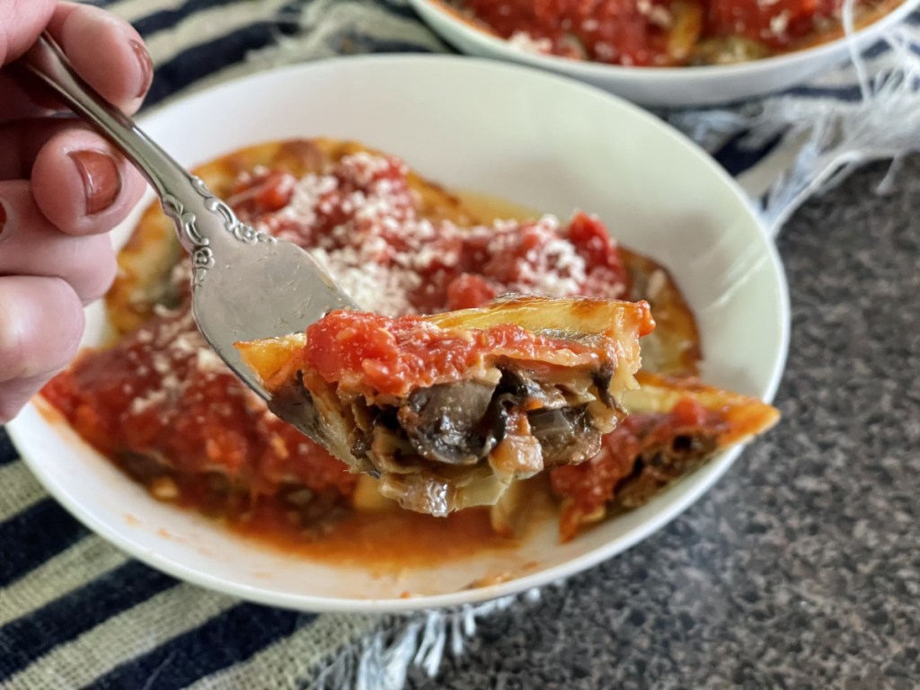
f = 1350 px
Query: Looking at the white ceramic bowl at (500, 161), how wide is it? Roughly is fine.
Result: 20 centimetres.
